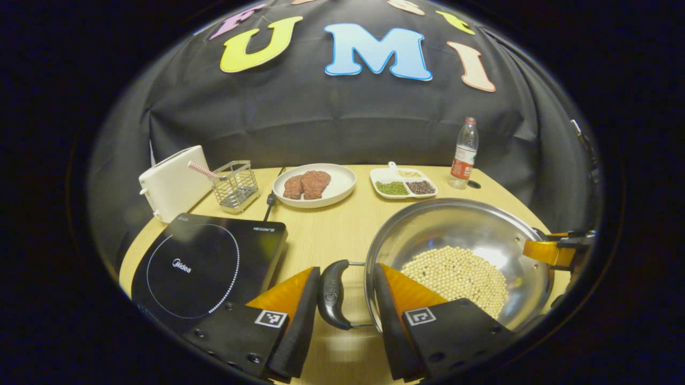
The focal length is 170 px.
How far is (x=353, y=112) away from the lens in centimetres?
49.5

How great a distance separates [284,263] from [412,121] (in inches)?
23.01

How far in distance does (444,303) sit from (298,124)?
0.60 meters

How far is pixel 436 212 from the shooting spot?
227 millimetres

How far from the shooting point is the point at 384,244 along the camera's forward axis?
0.602 feet

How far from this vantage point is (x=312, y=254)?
263 mm

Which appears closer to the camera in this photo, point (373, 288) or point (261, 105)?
point (373, 288)

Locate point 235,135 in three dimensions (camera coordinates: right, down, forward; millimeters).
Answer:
(-403, -255, 518)

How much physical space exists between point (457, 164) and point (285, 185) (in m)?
0.49

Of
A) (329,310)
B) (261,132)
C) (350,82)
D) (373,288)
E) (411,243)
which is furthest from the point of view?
(261,132)

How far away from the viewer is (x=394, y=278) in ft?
0.39

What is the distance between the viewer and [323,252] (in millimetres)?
268

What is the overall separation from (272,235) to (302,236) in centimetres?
8.4

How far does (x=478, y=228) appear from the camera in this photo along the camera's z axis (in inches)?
8.31

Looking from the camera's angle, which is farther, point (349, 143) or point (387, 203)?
point (349, 143)

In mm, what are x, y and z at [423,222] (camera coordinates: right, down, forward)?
(117, 46, 225)

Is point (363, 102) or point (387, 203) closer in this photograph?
point (387, 203)

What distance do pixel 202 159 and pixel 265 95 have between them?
320 mm

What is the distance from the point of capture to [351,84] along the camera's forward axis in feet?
1.45

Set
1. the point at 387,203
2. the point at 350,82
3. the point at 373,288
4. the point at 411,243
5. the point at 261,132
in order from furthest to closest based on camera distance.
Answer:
the point at 261,132
the point at 350,82
the point at 387,203
the point at 411,243
the point at 373,288

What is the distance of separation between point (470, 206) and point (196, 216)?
50.3 cm

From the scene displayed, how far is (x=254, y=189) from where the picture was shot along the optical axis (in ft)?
1.34

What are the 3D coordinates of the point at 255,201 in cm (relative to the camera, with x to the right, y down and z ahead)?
(-23.1, 1.9, 41.3)
